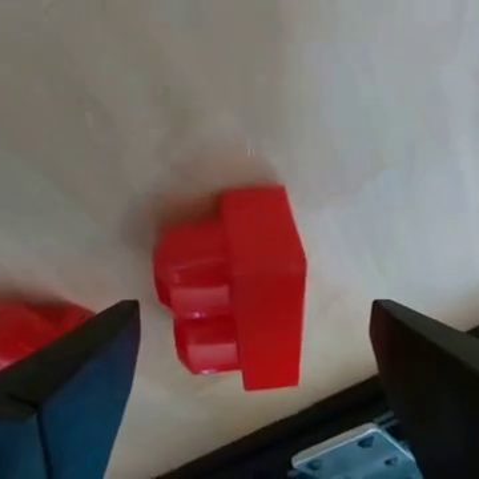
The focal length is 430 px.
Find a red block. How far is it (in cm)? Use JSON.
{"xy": [232, 289], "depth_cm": 11.4}
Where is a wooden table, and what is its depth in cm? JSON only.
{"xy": [427, 108], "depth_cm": 12.4}
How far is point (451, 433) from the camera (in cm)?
7.5
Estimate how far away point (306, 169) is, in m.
0.13
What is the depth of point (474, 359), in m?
0.07
